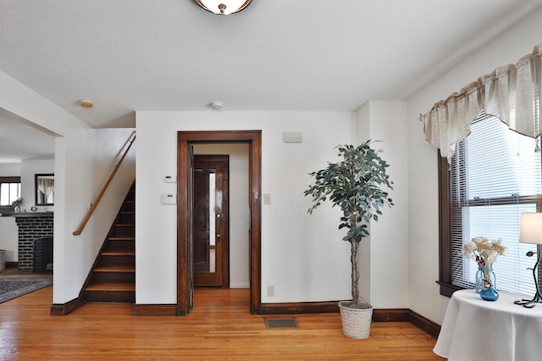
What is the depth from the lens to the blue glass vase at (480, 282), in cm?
173.4
